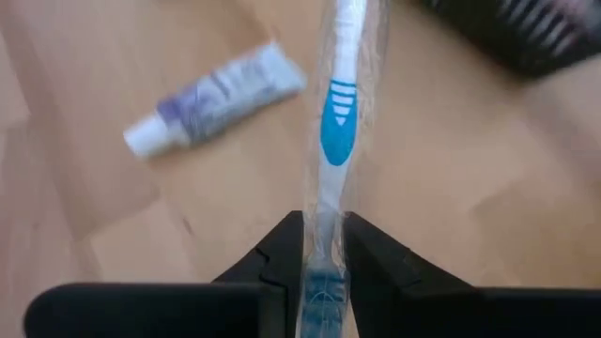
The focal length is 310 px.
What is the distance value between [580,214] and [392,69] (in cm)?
13.0

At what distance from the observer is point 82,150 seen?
0.537ft

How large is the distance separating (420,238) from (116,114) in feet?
0.586

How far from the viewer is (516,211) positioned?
0.162 m

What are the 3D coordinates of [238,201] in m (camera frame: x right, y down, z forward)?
(-0.030, 0.016, 0.159)

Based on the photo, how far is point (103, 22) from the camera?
0.189m

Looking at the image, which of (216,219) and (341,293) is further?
(216,219)

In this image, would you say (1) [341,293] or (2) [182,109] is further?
(2) [182,109]

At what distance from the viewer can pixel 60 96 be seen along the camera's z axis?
173mm

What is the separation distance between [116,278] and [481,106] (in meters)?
0.219

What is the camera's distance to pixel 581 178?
0.169 meters

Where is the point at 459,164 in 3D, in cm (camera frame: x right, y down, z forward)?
(9.0, -0.3, 16.9)

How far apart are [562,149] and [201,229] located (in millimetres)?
206

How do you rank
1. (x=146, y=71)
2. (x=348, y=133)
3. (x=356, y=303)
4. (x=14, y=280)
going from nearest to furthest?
(x=356, y=303)
(x=348, y=133)
(x=14, y=280)
(x=146, y=71)

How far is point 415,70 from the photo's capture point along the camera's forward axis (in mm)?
186

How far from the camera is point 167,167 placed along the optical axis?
0.163 meters

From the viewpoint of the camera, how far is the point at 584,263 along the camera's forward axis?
155 mm

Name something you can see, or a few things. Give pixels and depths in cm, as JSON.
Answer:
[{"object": "toothbrush", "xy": [335, 122], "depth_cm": 11.0}, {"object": "black basket", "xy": [526, 34], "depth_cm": 15.9}]
